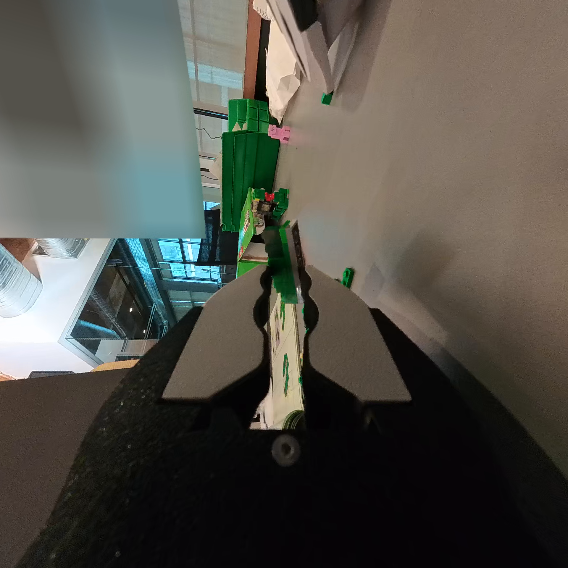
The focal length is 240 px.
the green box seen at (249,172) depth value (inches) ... 23.0
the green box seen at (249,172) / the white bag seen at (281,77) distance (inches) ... 9.1
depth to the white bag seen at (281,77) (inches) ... 14.8
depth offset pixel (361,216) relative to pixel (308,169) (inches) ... -5.5
